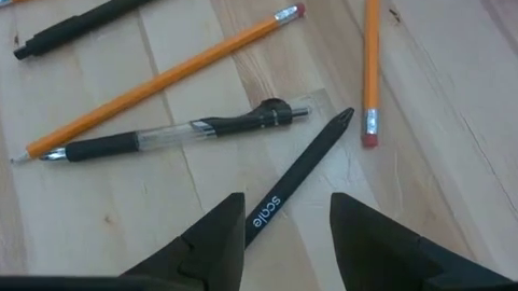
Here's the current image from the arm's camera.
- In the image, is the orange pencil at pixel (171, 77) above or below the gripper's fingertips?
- Above
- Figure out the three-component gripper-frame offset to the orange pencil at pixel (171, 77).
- Left by 2.3 in, up by 0.9 in, forward by 4.1 in
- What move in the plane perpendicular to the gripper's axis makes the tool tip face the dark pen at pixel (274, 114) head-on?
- Left by 0.0 in, up by 0.2 in
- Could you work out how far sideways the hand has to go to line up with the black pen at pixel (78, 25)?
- Left by 4.6 in
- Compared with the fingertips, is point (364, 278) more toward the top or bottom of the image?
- Bottom
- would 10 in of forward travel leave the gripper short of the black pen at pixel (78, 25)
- No
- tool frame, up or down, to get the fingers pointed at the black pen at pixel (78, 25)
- Up
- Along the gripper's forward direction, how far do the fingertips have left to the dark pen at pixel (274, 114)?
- 3.3 in
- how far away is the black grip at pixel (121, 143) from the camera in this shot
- 7.3 in
